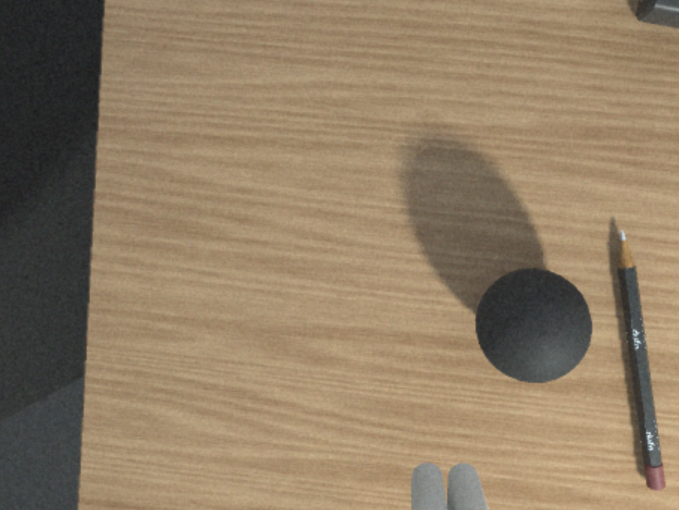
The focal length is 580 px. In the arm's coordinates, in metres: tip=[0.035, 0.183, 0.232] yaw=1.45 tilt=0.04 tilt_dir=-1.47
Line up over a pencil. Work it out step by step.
Pencil: at (640, 368)
Going straight down, the gripper lands at: (429, 304)
Offset right in the picture ~ 0.113 m
Offset up in the picture ~ -0.031 m
Picture right, in the arm's axes = (cos(yaw), sin(yaw)) = (cos(1.45), sin(1.45)) = (0.121, 0.993)
Picture up, in the arm's axes = (-sin(yaw), cos(yaw)) = (-0.993, 0.121)
Move = offset right * picture right + offset up * picture up = 0.113 * (0.121, 0.993) + (-0.031) * (-0.993, 0.121) = (0.044, 0.108) m
Target = tip + move = (0.035, 0.183) + (0.044, 0.108) = (0.079, 0.291) m
Length of the move = sqrt(0.044**2 + 0.108**2) = 0.117 m
Lined up already (within 0.02 m)? 0.117 >= 0.02, so no
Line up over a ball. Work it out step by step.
Ball: at (533, 325)
Going straight down, the gripper lands at: (429, 304)
Offset right in the picture ~ 0.046 m
Offset up in the picture ~ 0.002 m
Picture right, in the arm's axes = (cos(yaw), sin(yaw)) = (cos(1.45), sin(1.45)) = (0.121, 0.993)
Picture up, in the arm's axes = (-sin(yaw), cos(yaw)) = (-0.993, 0.121)
Move = offset right * picture right + offset up * picture up = 0.046 * (0.121, 0.993) + 0.002 * (-0.993, 0.121) = (0.004, 0.046) m
Target = tip + move = (0.035, 0.183) + (0.004, 0.046) = (0.039, 0.229) m
Length of the move = sqrt(0.004**2 + 0.046**2) = 0.046 m
Lined up already (within 0.02 m)? 0.046 >= 0.02, so no
